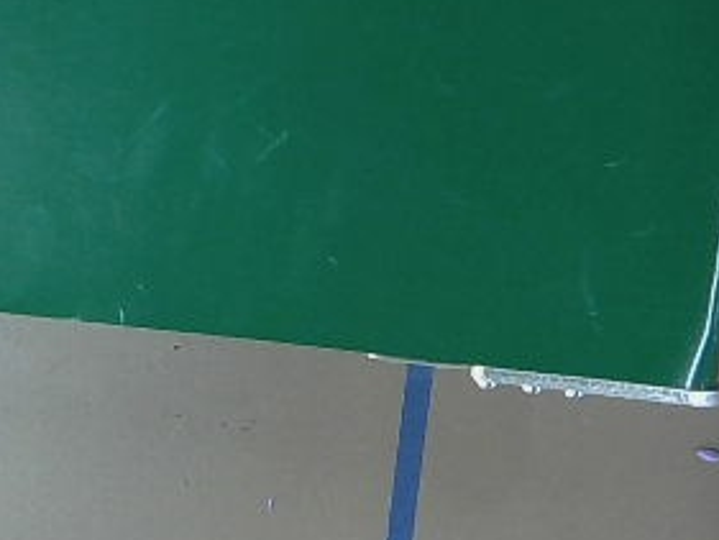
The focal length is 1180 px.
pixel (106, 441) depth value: 18.0 inches.
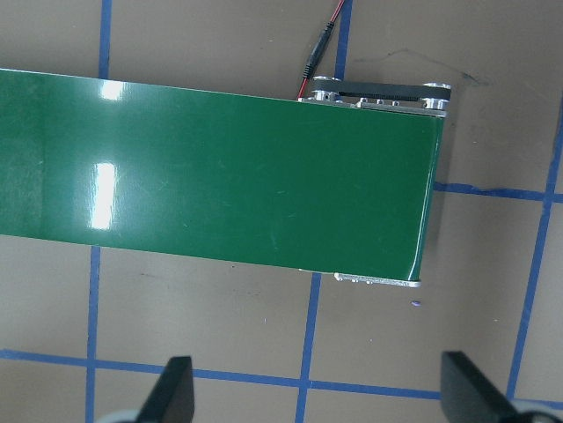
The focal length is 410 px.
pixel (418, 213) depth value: 14.5 inches.
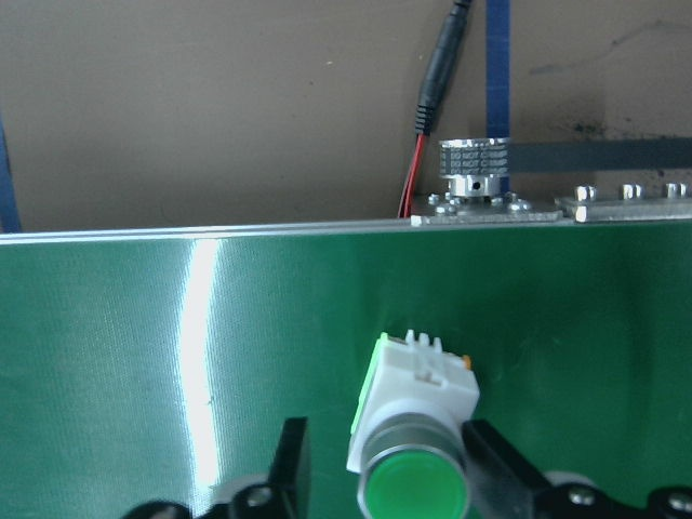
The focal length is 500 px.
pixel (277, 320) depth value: 7.1 inches.
